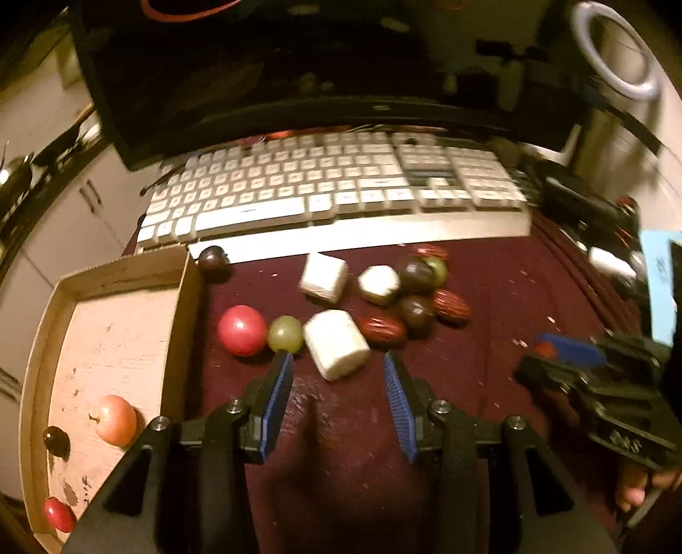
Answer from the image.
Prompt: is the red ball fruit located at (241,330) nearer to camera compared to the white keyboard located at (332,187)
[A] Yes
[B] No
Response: [A]

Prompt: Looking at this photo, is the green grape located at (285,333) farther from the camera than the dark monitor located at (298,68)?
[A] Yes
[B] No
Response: [B]

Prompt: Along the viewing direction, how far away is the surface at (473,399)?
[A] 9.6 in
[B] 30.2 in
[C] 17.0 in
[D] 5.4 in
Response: [D]

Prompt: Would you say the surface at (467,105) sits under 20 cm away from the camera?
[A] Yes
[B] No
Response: [B]

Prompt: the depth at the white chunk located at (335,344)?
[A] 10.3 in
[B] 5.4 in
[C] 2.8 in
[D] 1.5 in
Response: [B]

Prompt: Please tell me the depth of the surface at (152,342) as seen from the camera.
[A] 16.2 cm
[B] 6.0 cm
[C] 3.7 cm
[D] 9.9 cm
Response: [A]

